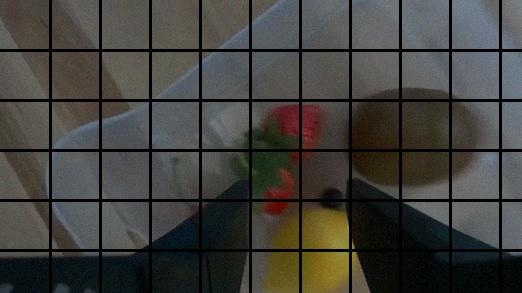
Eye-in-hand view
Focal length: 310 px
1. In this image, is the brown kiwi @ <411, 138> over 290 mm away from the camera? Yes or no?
No.
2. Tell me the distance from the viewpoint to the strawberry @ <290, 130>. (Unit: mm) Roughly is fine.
150
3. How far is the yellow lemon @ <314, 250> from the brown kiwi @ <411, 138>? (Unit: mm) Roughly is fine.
72
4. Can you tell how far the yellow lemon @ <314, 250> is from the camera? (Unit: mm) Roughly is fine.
154
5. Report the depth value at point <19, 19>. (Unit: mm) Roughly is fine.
204
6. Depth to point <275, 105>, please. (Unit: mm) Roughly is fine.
193
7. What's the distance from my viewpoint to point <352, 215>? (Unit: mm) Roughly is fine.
98
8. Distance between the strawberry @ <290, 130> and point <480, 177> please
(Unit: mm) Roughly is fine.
130
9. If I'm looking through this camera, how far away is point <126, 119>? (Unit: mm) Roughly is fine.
201
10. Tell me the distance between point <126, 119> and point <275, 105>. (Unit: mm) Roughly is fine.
97
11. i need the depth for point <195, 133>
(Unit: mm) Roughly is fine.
198
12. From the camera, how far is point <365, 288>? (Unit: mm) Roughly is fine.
194
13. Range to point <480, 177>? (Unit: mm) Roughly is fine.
185
